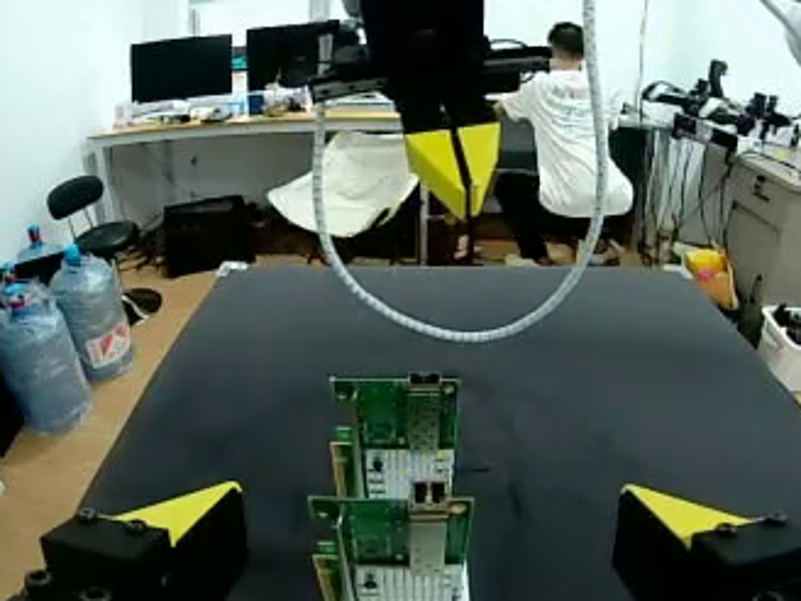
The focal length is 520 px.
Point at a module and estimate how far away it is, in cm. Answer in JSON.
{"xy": [396, 445], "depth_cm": 27.1}
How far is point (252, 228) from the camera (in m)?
2.71
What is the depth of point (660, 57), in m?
2.63
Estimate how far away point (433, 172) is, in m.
0.23
